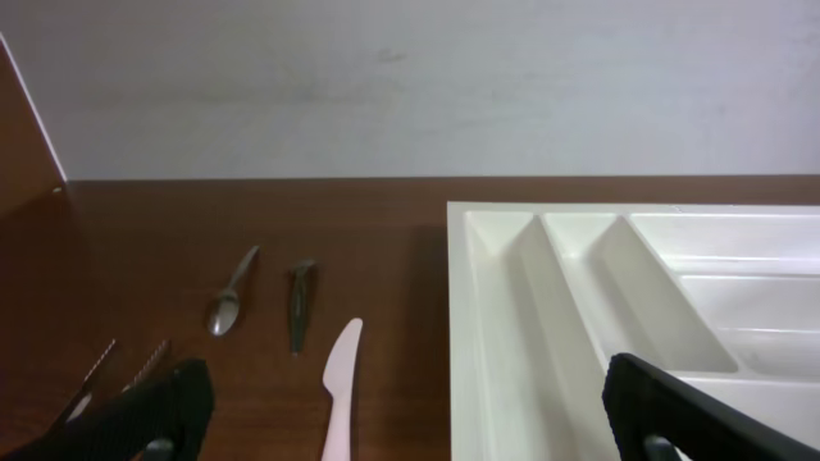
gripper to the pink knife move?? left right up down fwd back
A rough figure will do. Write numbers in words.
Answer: left by fifty-three millimetres / down by one hundred fifty-six millimetres / forward by one hundred fifty-two millimetres
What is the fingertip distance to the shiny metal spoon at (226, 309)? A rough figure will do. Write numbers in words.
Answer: three hundred eleven millimetres
